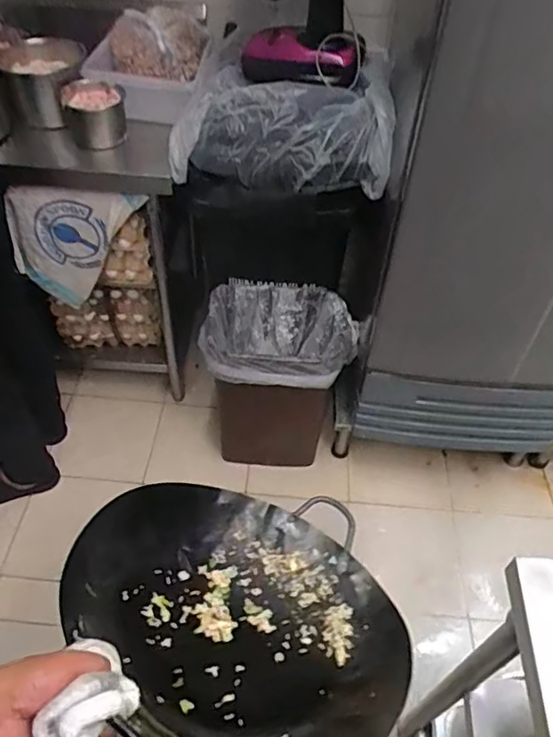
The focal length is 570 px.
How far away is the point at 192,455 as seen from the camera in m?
1.743

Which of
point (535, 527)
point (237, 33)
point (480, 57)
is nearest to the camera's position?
point (480, 57)

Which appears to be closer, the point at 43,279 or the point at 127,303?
the point at 43,279

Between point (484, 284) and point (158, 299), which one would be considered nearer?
point (484, 284)

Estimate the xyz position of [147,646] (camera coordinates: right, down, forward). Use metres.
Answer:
(-0.160, 0.345, 0.704)

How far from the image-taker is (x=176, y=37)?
1372mm

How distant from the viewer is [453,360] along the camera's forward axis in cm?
129.0

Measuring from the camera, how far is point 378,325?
51.07 inches

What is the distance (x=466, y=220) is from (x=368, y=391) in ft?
1.625

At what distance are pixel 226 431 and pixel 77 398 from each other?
1.755ft

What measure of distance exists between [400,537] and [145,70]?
1.408 metres

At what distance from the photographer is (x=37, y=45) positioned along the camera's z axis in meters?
1.375

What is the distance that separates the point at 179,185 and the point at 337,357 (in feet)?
1.761

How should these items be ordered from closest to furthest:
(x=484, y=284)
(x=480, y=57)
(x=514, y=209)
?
(x=480, y=57)
(x=514, y=209)
(x=484, y=284)

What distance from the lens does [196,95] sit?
119.1 cm

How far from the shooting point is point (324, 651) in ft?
2.549

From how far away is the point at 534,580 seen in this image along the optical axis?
641 mm

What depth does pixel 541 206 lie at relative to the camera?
3.379 ft

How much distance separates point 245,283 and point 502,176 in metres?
0.701

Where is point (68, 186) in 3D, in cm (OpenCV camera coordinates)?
(-45.4, -39.8, 124.6)

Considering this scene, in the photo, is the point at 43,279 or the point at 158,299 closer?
the point at 43,279

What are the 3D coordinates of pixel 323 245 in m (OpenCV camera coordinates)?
(0.116, -0.305, 1.411)

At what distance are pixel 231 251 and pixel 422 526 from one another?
949 millimetres
